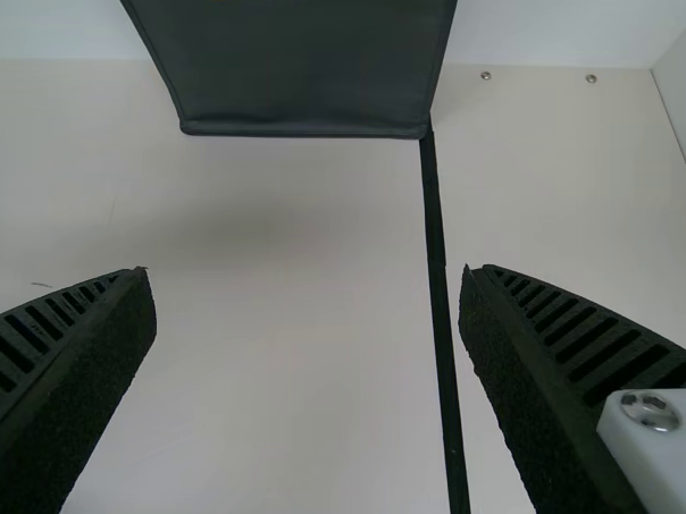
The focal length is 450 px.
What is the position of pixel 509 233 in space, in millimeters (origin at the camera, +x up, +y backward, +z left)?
(26, -486, -181)

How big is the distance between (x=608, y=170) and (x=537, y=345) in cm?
53.3

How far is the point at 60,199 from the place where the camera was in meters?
0.49

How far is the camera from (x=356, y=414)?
40.6 cm

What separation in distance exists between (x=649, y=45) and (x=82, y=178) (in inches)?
28.03

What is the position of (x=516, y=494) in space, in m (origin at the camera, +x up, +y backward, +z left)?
(-0.203, -0.382, -0.148)

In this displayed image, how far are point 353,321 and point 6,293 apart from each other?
354mm

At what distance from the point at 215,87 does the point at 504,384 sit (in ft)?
1.52

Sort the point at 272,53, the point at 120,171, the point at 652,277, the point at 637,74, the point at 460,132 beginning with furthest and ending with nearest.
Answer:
1. the point at 637,74
2. the point at 460,132
3. the point at 120,171
4. the point at 652,277
5. the point at 272,53

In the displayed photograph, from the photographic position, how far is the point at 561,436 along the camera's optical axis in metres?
0.07

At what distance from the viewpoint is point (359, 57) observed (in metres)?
0.43

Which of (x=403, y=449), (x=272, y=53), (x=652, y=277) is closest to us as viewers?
(x=403, y=449)

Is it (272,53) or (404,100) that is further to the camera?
(404,100)

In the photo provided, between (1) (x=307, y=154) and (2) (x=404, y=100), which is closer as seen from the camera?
(2) (x=404, y=100)

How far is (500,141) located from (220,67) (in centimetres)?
33.1

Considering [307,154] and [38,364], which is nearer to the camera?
[38,364]

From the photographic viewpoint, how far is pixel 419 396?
0.41 metres

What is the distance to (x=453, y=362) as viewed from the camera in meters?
0.43

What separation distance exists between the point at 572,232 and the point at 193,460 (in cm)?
44.5

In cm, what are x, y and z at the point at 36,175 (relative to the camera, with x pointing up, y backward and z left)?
(9.4, -50.5, 35.3)

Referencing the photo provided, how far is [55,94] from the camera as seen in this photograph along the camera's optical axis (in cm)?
55.4

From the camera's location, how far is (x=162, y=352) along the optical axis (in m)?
0.42

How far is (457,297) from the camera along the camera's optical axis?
1.489 feet
